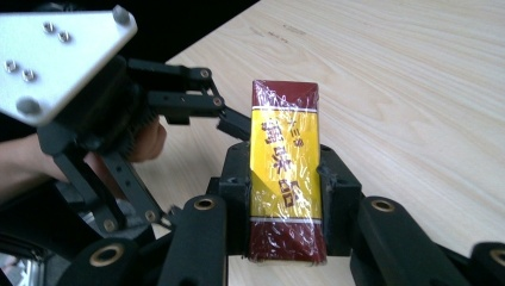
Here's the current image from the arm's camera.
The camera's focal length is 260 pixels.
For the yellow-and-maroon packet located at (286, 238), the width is 2.2 cm.
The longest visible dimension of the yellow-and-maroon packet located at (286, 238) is 6.3 cm.
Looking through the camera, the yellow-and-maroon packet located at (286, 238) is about 8.0 cm away.
